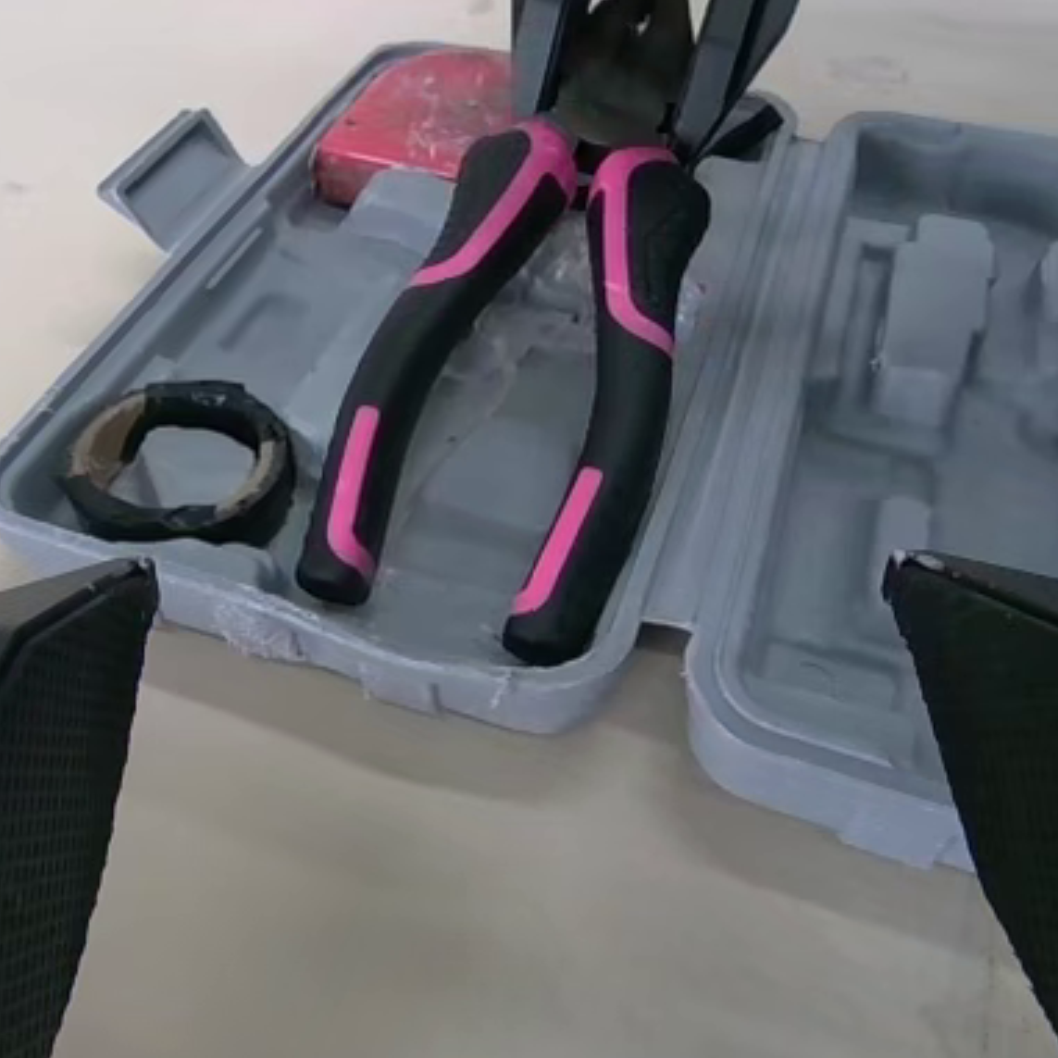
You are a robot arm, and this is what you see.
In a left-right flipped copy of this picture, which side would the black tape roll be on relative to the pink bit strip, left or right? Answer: right
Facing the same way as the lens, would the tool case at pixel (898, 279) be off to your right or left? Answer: right
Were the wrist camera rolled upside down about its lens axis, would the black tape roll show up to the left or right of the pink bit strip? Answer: right
